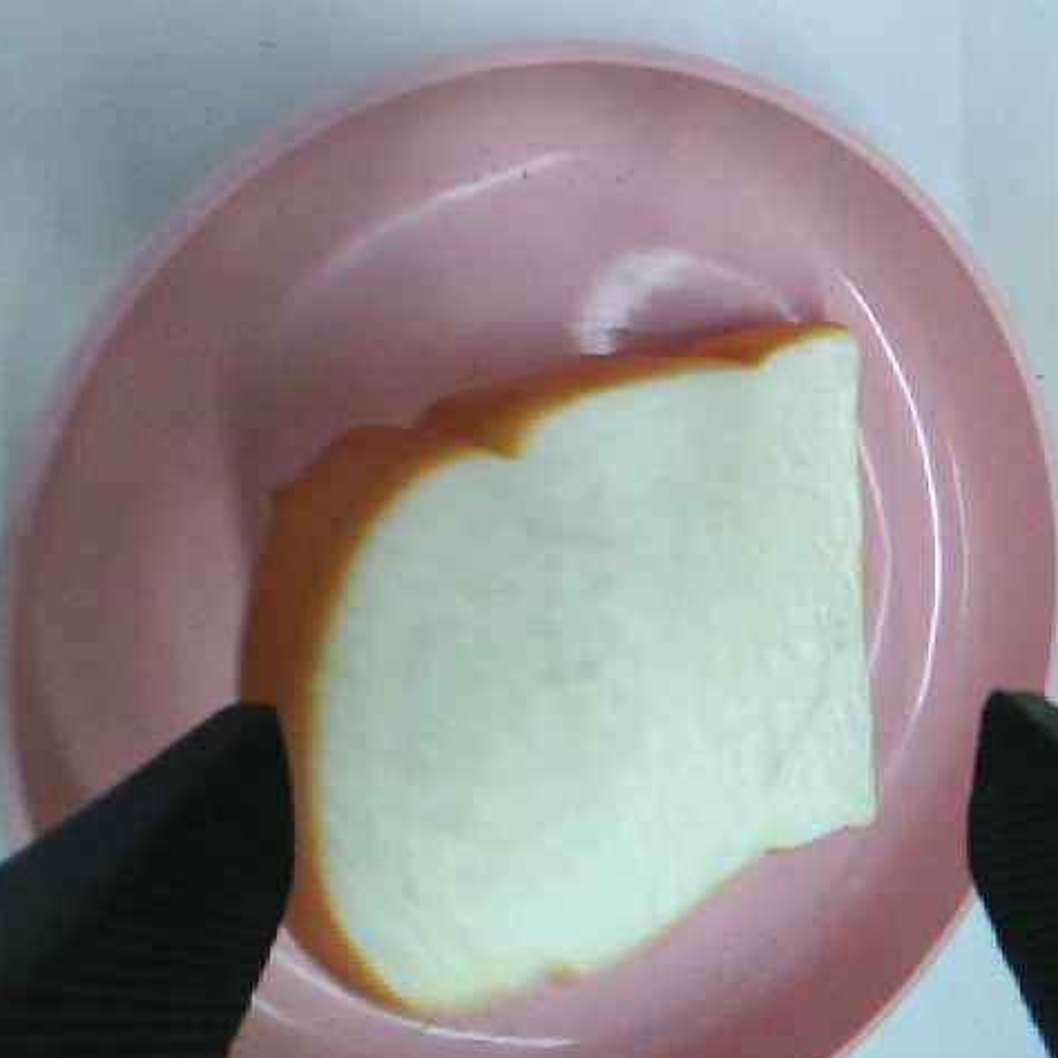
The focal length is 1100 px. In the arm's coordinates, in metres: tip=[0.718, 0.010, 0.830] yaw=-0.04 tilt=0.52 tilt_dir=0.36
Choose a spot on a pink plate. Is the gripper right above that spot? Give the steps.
Pink plate: pixel (507, 210)
Where the gripper would land: (474, 653)
Gap right in the picture: about 0.025 m
Gap up in the picture: about 0.067 m
Picture right, in the arm's axes = (cos(yaw), sin(yaw)) = (cos(-0.04), sin(-0.04)) = (0.999, -0.040)
Picture up, in the arm's axes = (-sin(yaw), cos(yaw)) = (0.040, 0.999)
Move = gap right * picture right + gap up * picture up = 0.025 * (0.999, -0.040) + 0.067 * (0.040, 0.999) = (0.028, 0.066) m
Target = tip + move = (0.718, 0.010) + (0.028, 0.066) = (0.746, 0.076) m
Distance to move = sqrt(0.028^2 + 0.066^2) = 0.072 m
Lined up (within 0.02 m)? 0.072 >= 0.02, so no
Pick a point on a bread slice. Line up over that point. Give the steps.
Bread slice: pixel (556, 648)
Where the gripper would land: (474, 653)
Gap right in the picture: about 0.014 m
Gap up in the picture: about -0.001 m
Picture right, in the arm's axes = (cos(yaw), sin(yaw)) = (cos(-0.04), sin(-0.04)) = (0.999, -0.040)
Picture up, in the arm's axes = (-sin(yaw), cos(yaw)) = (0.040, 0.999)
Move = gap right * picture right + gap up * picture up = 0.014 * (0.999, -0.040) + (-0.001) * (0.040, 0.999) = (0.014, -0.002) m
Target = tip + move = (0.718, 0.010) + (0.014, -0.002) = (0.732, 0.008) m
Distance to move = sqrt(0.014^2 + (-0.002)^2) = 0.014 m
Lined up already (within 0.02 m)? 0.014 < 0.02, so yes
